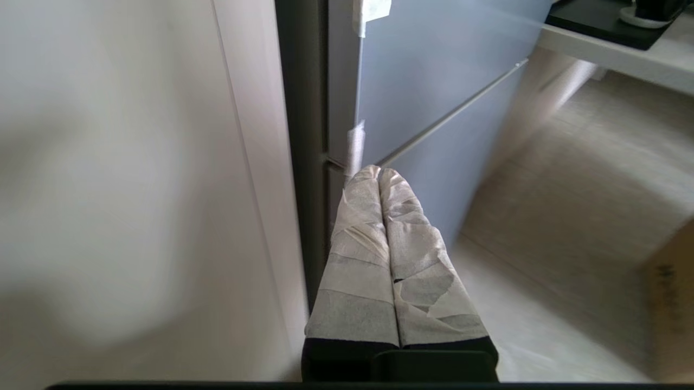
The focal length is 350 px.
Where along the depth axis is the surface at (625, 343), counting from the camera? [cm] 111.8cm
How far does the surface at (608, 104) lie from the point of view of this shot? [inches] 82.7in
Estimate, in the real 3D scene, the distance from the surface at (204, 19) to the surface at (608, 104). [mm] 2512mm
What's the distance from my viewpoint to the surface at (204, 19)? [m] 0.281m
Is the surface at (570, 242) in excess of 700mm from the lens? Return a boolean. true
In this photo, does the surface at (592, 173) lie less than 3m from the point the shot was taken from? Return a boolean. true
